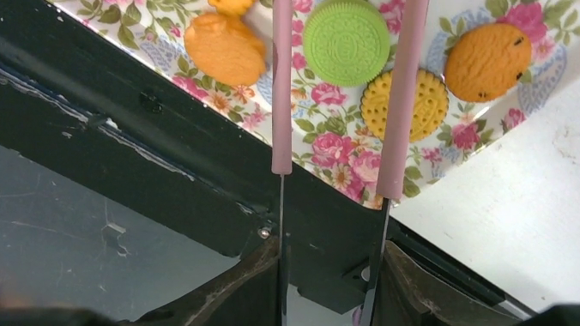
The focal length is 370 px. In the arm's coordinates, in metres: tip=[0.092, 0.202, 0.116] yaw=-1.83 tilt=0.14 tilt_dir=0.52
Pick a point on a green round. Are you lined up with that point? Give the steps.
Green round: at (345, 30)
Spot straight below the gripper: (347, 107)
Gap right in the image ≈ -0.002 m
Gap up in the image ≈ 0.048 m
Image right, in the arm's axes = (cos(yaw), sin(yaw)) = (cos(-1.83), sin(-1.83)) = (-0.256, -0.967)
Image up, in the arm's axes = (-sin(yaw), cos(yaw)) = (0.967, -0.256)
Move = gap right × image right + gap up × image up = -0.002 × (-0.256, -0.967) + 0.048 × (0.967, -0.256) = (0.047, -0.010) m
Goal = tip + move = (0.092, 0.202) + (0.047, -0.010) = (0.139, 0.192) m
Distance to move = √(0.047² + (-0.010)²) = 0.048 m
Lined up (within 0.02 m)? 0.048 ≥ 0.02, so no
